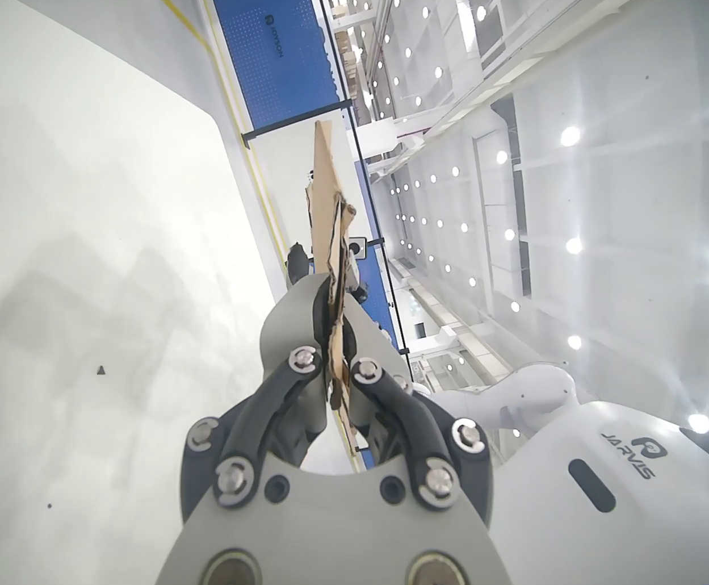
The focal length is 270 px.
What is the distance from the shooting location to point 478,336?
20.169 ft

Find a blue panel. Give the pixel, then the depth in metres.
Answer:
(276,62), 2.555 metres

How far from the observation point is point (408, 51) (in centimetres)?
566.5

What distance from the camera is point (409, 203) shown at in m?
7.556

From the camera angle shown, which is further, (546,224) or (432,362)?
(432,362)

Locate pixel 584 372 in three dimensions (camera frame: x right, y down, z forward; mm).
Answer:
(3647, 1268, 4294)

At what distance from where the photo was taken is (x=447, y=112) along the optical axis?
5.242m

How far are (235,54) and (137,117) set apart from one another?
3.176 metres

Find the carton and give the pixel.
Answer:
(326, 180)

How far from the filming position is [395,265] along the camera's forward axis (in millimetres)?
7857

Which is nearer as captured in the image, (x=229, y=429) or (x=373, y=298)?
(x=229, y=429)

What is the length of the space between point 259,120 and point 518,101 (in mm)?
4046

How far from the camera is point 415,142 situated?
598.2 cm

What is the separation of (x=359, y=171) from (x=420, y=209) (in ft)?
15.992

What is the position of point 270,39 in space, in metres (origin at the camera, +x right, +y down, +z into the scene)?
(-0.803, -2.446, 2.491)

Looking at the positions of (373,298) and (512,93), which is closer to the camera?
(373,298)

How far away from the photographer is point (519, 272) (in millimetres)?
5150

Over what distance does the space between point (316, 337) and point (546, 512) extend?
1.350ft

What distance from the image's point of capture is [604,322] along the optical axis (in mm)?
3882
